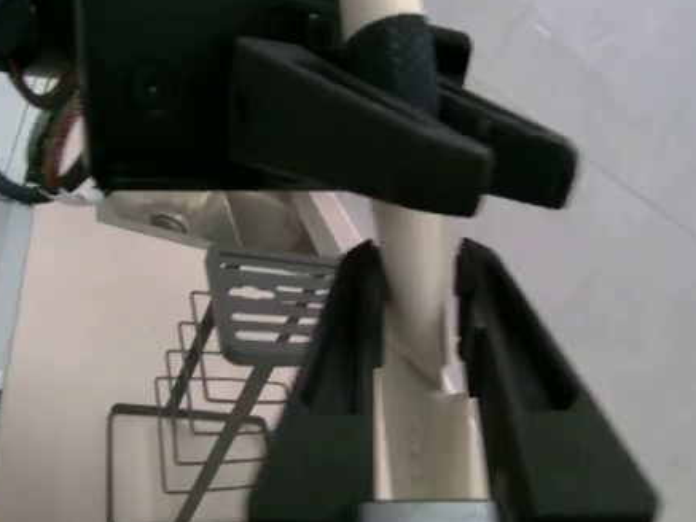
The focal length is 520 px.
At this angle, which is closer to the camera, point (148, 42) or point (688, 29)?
point (148, 42)

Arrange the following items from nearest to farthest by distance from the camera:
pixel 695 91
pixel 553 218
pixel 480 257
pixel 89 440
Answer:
pixel 480 257, pixel 89 440, pixel 695 91, pixel 553 218

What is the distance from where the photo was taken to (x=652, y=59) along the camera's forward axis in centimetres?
65.3

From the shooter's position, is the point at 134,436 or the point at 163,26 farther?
the point at 134,436

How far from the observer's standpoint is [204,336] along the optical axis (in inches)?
17.15

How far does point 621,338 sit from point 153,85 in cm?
63.5

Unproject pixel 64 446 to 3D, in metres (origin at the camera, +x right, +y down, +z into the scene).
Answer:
(-0.225, 0.148, 0.421)

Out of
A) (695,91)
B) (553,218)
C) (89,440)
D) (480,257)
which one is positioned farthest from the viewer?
(553,218)

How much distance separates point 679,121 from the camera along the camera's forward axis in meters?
0.604

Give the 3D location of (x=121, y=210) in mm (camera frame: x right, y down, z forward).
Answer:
(-309, -68, 728)

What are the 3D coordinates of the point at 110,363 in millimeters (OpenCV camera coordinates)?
(-227, 99, 508)

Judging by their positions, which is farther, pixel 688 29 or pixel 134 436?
pixel 688 29

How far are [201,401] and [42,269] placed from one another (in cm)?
23.0

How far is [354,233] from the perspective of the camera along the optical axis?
1.021 meters

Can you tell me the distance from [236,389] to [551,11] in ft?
2.499

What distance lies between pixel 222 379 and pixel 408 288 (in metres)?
0.473

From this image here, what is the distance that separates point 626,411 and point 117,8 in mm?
651

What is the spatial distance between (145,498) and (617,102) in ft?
2.367

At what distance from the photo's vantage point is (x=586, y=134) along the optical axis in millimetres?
720

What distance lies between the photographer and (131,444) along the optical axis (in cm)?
44.5

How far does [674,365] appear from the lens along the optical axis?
551 mm

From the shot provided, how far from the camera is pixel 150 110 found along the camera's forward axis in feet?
0.418

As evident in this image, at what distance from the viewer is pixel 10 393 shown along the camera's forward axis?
43.9 centimetres
